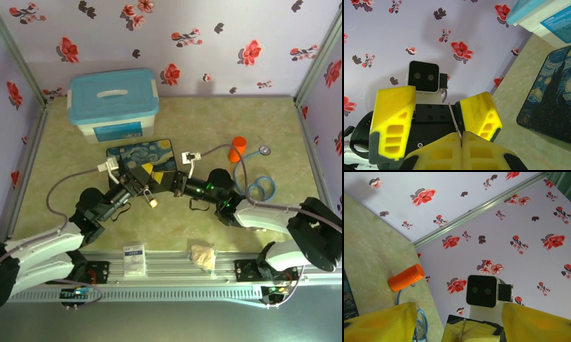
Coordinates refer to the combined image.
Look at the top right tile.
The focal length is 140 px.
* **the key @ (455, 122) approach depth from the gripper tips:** 2.6 in
